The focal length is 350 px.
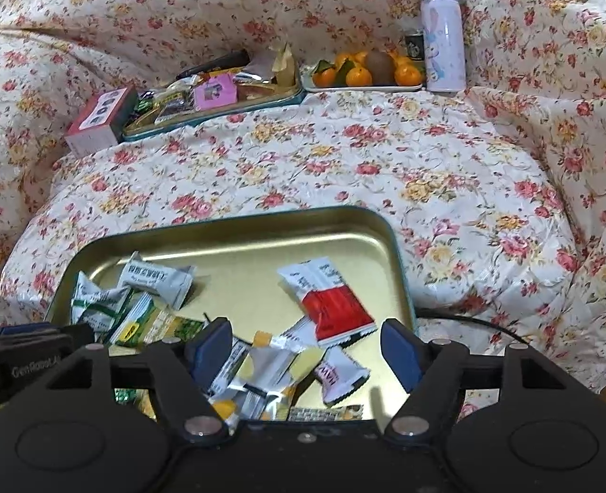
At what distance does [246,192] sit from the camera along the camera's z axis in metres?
0.377

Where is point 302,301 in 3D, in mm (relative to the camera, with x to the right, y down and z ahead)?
(0, 40, 254)

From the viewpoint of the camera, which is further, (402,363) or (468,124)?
(468,124)

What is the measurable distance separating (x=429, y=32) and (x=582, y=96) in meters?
0.269

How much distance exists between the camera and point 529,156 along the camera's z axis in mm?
331

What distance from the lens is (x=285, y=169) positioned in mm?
396

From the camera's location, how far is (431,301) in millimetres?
265

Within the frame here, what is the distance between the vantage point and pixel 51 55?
46.6cm

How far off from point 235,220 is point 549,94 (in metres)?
0.377

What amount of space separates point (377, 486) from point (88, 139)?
612 mm

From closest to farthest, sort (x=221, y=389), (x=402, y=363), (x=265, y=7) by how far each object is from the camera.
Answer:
(x=402, y=363) < (x=221, y=389) < (x=265, y=7)

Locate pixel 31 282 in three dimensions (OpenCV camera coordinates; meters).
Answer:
(-0.333, 0.046, 0.338)

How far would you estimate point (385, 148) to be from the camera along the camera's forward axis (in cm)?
38.9

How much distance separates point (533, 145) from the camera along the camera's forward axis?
1.168ft

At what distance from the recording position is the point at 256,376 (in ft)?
0.693

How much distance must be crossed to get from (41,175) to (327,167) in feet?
1.660

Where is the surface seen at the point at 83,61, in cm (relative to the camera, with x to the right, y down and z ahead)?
(-43.0, -35.6, 52.2)

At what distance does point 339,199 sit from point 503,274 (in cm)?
17.0

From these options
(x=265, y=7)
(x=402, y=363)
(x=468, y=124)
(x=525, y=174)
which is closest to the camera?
(x=402, y=363)

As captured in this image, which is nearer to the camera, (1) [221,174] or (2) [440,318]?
(2) [440,318]

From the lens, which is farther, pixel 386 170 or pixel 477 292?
pixel 386 170

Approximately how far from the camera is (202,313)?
277 mm

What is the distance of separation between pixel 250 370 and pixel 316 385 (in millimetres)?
46
